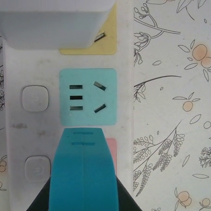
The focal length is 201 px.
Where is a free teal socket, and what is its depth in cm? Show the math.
Location: (88, 97)
Edges: (59, 97), (117, 97)
Size in pixels = 117 - 59 = 58 px
True size ≈ 3.4 cm
Distance from the camera = focal length · true size / size in pixels = 201 · 3.4 / 58 = 11.8 cm
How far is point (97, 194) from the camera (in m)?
0.053
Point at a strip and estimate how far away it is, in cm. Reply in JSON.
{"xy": [16, 124], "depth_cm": 11.7}
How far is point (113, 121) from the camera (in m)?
0.122
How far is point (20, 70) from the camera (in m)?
0.115
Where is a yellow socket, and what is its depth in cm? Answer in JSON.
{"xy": [106, 44], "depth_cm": 11.8}
